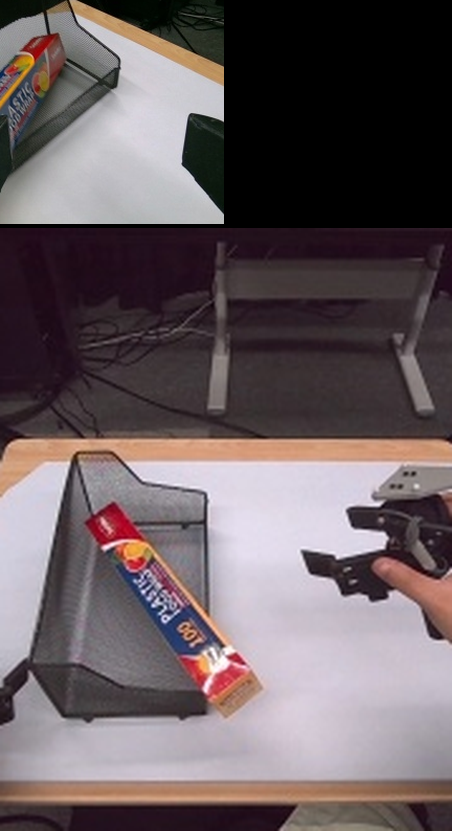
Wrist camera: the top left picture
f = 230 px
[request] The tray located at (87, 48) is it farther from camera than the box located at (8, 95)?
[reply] yes
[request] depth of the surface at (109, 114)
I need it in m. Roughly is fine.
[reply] 0.38 meters
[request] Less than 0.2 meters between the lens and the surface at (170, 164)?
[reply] no
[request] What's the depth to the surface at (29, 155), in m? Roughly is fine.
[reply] 0.31 meters
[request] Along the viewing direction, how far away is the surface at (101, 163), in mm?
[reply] 323 millimeters
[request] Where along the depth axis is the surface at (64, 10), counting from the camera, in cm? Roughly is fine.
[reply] 35 centimeters
